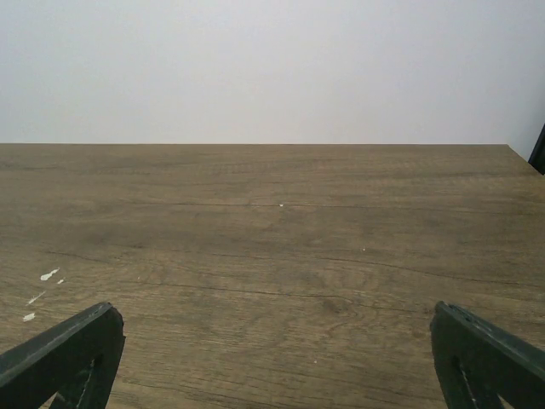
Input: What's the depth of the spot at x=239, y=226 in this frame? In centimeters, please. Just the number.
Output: 33.2
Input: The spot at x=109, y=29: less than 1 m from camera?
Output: Yes
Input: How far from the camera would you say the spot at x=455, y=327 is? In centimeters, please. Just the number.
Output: 8.3
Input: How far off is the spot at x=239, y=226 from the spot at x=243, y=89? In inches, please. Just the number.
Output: 8.9
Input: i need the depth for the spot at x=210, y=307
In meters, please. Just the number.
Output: 0.248
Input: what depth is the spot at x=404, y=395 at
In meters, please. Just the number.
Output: 0.189
